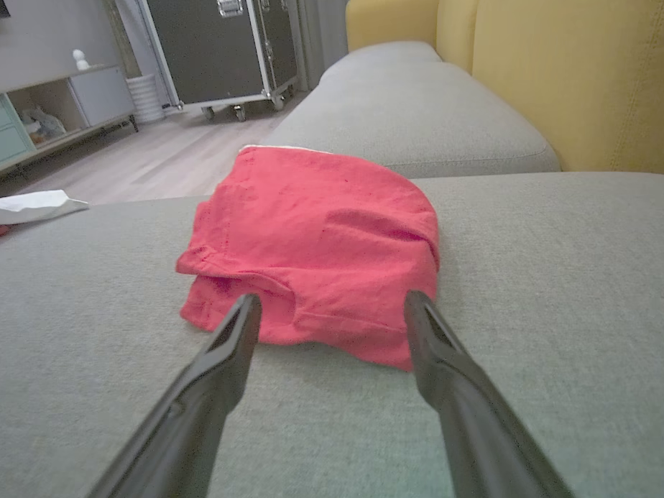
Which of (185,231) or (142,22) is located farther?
(142,22)

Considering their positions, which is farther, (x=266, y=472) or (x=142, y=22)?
(x=142, y=22)

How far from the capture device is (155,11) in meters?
2.354

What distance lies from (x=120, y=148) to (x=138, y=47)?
1.302m

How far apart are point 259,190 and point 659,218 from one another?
0.322m

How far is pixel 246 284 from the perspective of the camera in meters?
0.216

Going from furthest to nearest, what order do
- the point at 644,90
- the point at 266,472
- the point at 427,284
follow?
the point at 644,90, the point at 427,284, the point at 266,472

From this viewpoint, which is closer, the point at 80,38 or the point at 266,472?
the point at 266,472

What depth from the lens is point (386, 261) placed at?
0.199 meters

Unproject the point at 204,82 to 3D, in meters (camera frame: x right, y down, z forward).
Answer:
(-0.899, -1.172, 2.555)

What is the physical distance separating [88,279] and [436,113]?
0.629 m

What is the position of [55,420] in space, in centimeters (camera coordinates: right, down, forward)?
(-15.2, 9.4, 18.2)

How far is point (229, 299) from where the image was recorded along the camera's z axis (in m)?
0.213

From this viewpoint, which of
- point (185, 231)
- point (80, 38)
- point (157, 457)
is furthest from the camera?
point (80, 38)

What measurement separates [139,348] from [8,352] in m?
0.103

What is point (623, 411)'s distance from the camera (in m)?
0.153

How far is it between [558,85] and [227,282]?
0.682 m

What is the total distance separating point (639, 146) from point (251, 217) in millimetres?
540

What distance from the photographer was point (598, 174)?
393 millimetres

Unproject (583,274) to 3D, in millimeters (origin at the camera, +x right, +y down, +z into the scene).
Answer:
(165, 17, 230)

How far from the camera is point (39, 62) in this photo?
7.995ft

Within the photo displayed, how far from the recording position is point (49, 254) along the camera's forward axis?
1.141 feet

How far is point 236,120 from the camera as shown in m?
2.754
